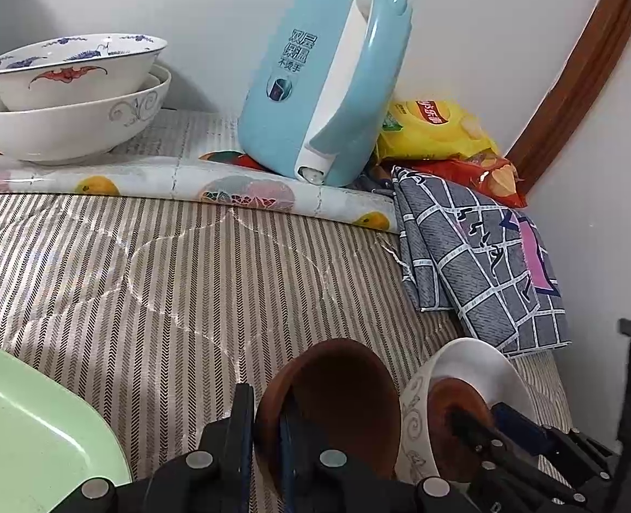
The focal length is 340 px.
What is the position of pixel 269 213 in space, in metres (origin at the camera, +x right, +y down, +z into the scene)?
(-0.040, -0.038, 0.292)

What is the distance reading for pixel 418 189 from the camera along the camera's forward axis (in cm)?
29.5

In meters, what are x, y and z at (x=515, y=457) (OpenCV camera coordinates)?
(0.109, 0.095, 0.128)

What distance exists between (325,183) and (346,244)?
0.067m

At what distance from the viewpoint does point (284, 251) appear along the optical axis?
0.882 ft

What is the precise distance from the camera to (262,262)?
0.251 meters

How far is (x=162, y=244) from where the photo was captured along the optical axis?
0.224 m

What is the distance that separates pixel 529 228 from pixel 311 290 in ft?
1.115

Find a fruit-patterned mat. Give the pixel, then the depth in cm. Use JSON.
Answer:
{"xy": [137, 181], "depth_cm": 23.2}

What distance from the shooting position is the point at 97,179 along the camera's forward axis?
8.55 inches

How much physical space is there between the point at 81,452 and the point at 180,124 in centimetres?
34.5

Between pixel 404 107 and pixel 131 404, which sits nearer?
pixel 131 404

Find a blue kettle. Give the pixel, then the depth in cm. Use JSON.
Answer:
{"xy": [323, 88], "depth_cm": 26.3}

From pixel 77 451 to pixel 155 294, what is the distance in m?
0.112

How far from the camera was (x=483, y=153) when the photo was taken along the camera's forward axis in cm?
38.5

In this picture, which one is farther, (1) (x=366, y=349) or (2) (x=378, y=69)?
(2) (x=378, y=69)

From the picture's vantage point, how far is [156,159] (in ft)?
0.861

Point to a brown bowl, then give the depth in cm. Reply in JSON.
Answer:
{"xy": [344, 405], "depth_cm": 13.2}

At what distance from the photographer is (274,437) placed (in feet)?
0.298

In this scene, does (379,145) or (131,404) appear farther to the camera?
(379,145)
